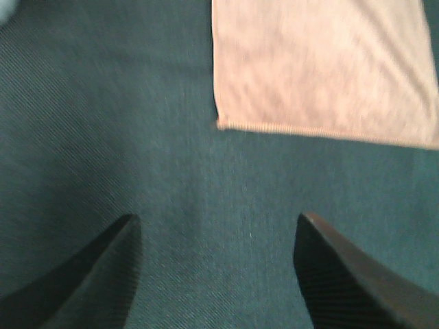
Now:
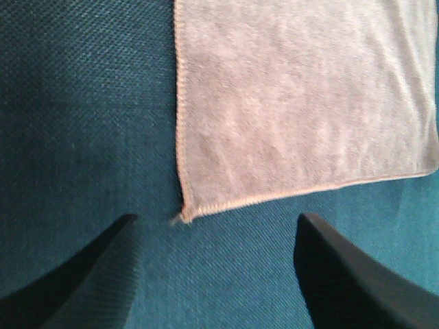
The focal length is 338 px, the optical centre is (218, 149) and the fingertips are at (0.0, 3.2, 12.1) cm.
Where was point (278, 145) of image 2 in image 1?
[284, 97]
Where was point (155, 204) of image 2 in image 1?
[201, 115]
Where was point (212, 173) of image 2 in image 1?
[237, 104]
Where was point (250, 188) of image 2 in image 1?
[265, 118]
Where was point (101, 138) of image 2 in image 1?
[167, 79]
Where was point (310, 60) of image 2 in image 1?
[306, 49]
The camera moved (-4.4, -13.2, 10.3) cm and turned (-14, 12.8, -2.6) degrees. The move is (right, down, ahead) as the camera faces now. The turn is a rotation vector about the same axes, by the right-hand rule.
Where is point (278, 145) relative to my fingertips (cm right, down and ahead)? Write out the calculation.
Match in image 1: (284, 97)
Lens distortion: small
Without the rotation = (284, 97) rotated by (14, -12.8, 2.6) degrees = (214, 11)
Shift in y = 11 - 145 = -134 px
Pixels from centre = 11 - 149 = -138 px
Depth = (focal length * move down - pixels from centre * move ahead) / shift = (338 * (-13.2) - (-138) * 10.3) / (-134) = (-4461.6 - (-1421.4)) / (-134) = -3040.2 / (-134) = 22.7 cm
Right of the camera = (x - centre x) * depth / focal length = (278 - 218) * 22.7 / 338 = 4.0 cm
Down from the camera = (y - centre y) * depth / focal length = (145 - 149) * 22.7 / 338 = -0.3 cm
From the fingertips = (right, down, depth) - fingertips = (4.0, -0.3, 22.7) - (0.0, 3.2, 12.1) = (4.0, -3.5, 10.6) cm
Is that point where the fingertips would close? no
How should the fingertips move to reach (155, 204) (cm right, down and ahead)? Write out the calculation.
Match in image 1: (201, 115)
Lens distortion: small
Without the rotation = (201, 115) rotated by (14, -12.8, 2.6) degrees = (123, 22)
Shift in y = 22 - 204 = -182 px
Pixels from centre = 22 - 149 = -127 px
Depth = (focal length * move down - pixels from centre * move ahead) / shift = (338 * (-13.2) - (-127) * 10.3) / (-182) = (-4461.6 - (-1308.1)) / (-182) = -3153.5 / (-182) = 17.3 cm
Right of the camera = (x - centre x) * depth / focal length = (155 - 218) * 17.3 / 338 = -3.2 cm
Down from the camera = (y - centre y) * depth / focal length = (204 - 149) * 17.3 / 338 = 2.8 cm
From the fingertips = (right, down, depth) - fingertips = (-3.2, 2.8, 17.3) - (0.0, 3.2, 12.1) = (-3.2, -0.4, 5.2) cm
Is that point where the fingertips would close? no
